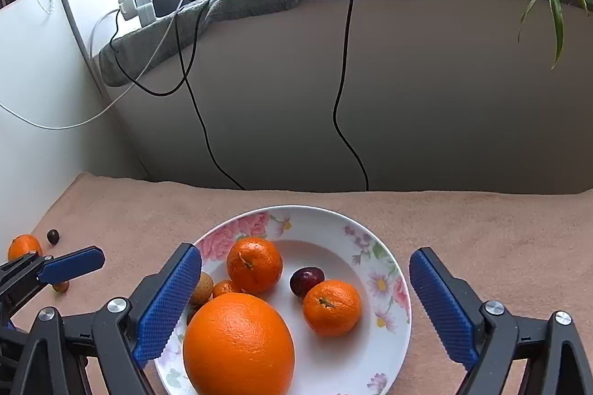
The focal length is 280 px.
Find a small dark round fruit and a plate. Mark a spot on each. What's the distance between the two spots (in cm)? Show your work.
Small dark round fruit: at (307, 277), depth ~ 18.1 cm
Plate: at (342, 375), depth ~ 13.2 cm
Gap across the image ~ 5.3 cm
Depth gap = 18.1 - 13.2 = 4.9 cm
Distance = sqrt(gap across the image**2 + depth gap**2) = sqrt(5.3**2 + 4.9**2) = 7.2 cm
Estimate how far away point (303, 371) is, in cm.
14.7
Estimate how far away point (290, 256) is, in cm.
21.0
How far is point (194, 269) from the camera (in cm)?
10.2
